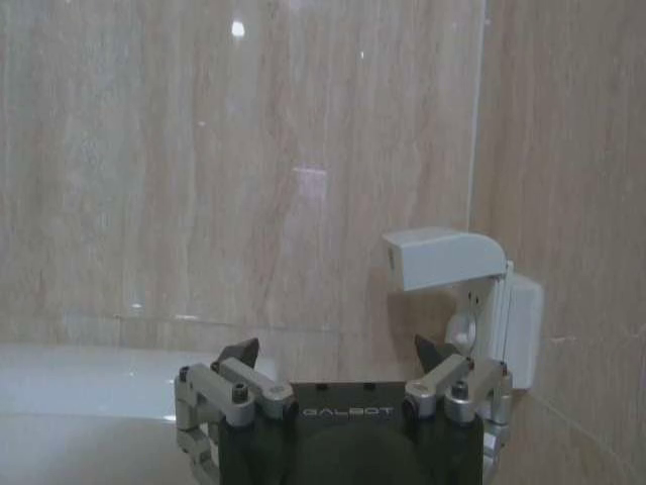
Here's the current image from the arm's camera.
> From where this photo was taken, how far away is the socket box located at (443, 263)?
Around 28.8 cm
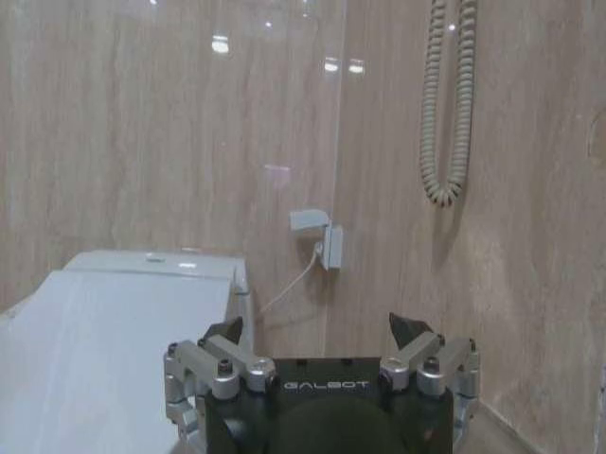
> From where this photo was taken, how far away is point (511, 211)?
Around 30.0 cm
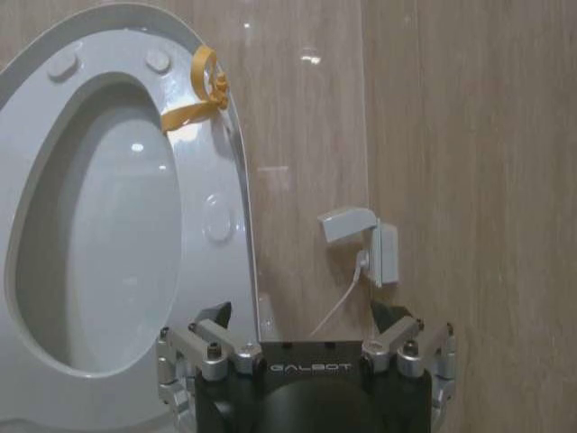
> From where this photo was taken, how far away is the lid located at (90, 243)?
Around 40.1 cm
